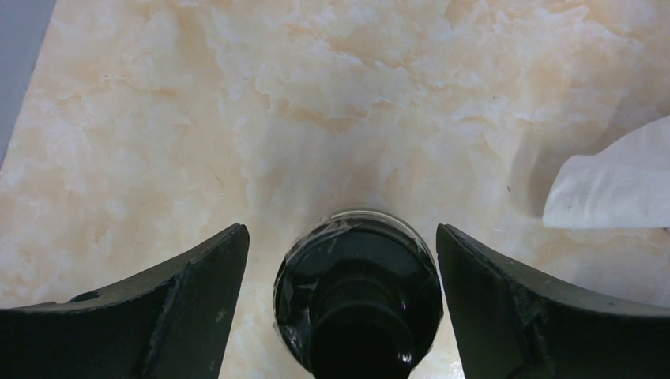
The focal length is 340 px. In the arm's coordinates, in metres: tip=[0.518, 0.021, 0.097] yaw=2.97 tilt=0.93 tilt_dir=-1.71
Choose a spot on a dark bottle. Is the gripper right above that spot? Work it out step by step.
Dark bottle: pixel (359, 294)
Where the gripper would land: (340, 233)
Gap right in the picture ≈ 0.007 m
Gap up in the picture ≈ -0.011 m
Picture right, in the arm's axes = (cos(yaw), sin(yaw)) = (cos(2.97), sin(2.97)) = (-0.985, 0.171)
Picture up, in the arm's axes = (-sin(yaw), cos(yaw)) = (-0.171, -0.985)
Move = gap right × picture right + gap up × picture up = 0.007 × (-0.985, 0.171) + (-0.011) × (-0.171, -0.985) = (-0.005, 0.012) m
Target = tip + move = (0.518, 0.021) + (-0.005, 0.012) = (0.513, 0.033) m
Length of the move = √((-0.005)² + 0.012²) = 0.013 m
Lined up (within 0.02 m)? 0.013 < 0.02, so yes
